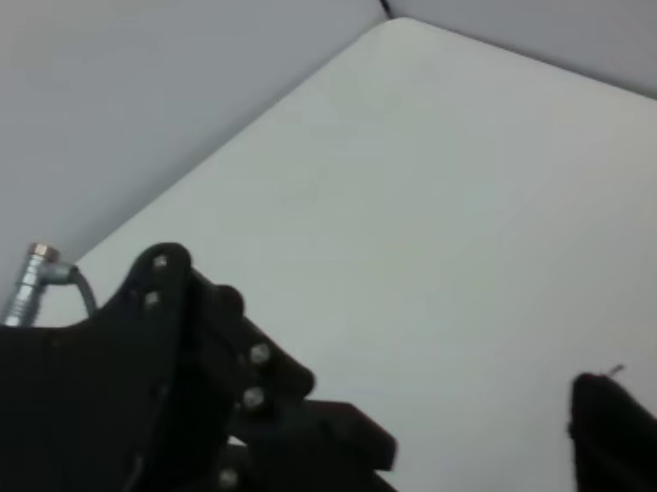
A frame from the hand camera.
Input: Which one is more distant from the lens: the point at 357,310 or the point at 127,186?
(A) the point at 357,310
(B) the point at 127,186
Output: (B) the point at 127,186
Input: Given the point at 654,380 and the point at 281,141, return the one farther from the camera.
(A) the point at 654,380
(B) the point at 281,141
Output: (B) the point at 281,141
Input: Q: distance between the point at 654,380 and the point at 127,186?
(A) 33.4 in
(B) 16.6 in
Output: (B) 16.6 in
